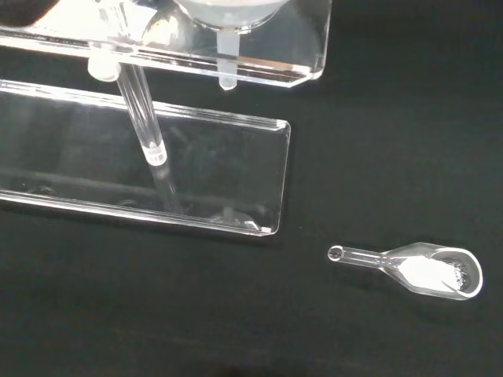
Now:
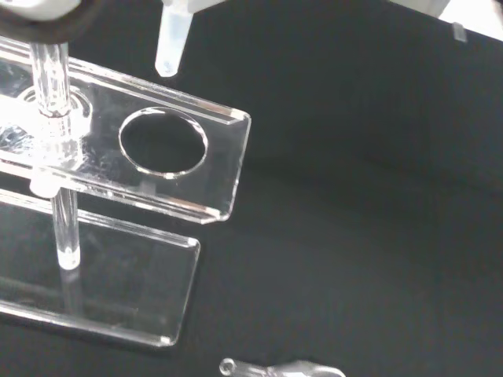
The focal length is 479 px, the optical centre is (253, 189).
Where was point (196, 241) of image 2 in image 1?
[285, 123]
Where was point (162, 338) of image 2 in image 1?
[263, 228]
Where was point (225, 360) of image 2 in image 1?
[333, 247]
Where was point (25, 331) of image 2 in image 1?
[126, 231]
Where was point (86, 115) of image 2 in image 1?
out of view
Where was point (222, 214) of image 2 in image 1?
[313, 72]
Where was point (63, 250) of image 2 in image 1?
[147, 146]
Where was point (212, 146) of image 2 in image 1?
out of view
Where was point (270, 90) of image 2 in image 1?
out of view
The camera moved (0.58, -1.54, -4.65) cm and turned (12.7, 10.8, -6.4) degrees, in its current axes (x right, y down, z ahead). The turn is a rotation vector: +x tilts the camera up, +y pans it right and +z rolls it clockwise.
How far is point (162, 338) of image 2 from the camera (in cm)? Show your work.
In image 1: (263, 228)
Lens distortion: small
With the camera's turn undone = (263, 228) rotated by (-12.7, -10.8, 6.4) degrees = (159, 336)
Shift in x = 159 − 162 = -3 px, too small to triangulate
Estimated depth ≈ 38.3 cm
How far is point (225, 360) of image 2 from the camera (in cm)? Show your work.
In image 1: (333, 247)
Lens distortion: small
With the camera's turn undone = (333, 247) rotated by (-12.7, -10.8, 6.4) degrees = (230, 362)
Shift in x = 230 − 225 = 5 px, too small to triangulate
Estimated depth ≈ 38.4 cm
